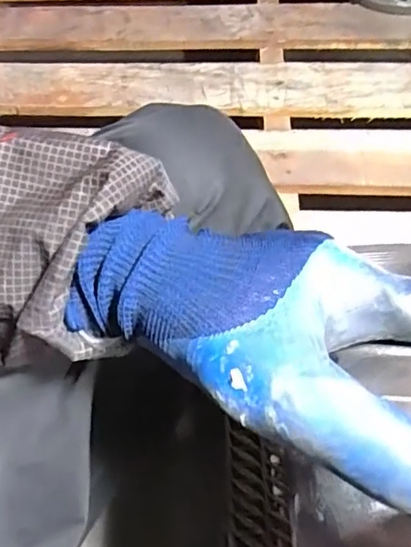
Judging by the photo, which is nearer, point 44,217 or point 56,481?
point 44,217

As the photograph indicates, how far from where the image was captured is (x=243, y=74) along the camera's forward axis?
2.659 feet

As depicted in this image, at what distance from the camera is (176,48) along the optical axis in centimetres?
86.6

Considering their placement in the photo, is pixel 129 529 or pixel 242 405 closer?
pixel 242 405

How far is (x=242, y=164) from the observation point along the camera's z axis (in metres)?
0.316

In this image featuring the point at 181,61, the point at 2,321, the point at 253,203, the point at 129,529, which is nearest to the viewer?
the point at 2,321

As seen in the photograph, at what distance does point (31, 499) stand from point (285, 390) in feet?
0.715

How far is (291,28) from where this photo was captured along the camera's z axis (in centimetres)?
84.7

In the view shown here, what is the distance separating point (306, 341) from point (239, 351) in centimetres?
2.3

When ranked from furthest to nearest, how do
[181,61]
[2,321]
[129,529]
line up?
[181,61] > [129,529] > [2,321]

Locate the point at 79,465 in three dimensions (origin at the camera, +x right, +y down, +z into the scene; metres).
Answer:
(-0.073, 0.109, 0.344)

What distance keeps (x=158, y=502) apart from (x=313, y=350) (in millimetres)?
531

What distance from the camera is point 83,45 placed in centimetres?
87.3

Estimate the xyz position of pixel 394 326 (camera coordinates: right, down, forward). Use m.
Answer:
(0.069, 0.018, 0.214)

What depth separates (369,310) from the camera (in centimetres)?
21.4

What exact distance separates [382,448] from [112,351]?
134 millimetres

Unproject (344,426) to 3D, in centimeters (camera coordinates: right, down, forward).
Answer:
(4.3, 4.6, 18.5)

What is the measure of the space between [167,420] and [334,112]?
462mm

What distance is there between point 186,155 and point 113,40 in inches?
25.88

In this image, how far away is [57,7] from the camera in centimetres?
92.2

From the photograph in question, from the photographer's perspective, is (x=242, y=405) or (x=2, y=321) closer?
(x=242, y=405)

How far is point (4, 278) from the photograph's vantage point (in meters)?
0.246

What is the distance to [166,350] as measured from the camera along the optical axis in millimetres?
221
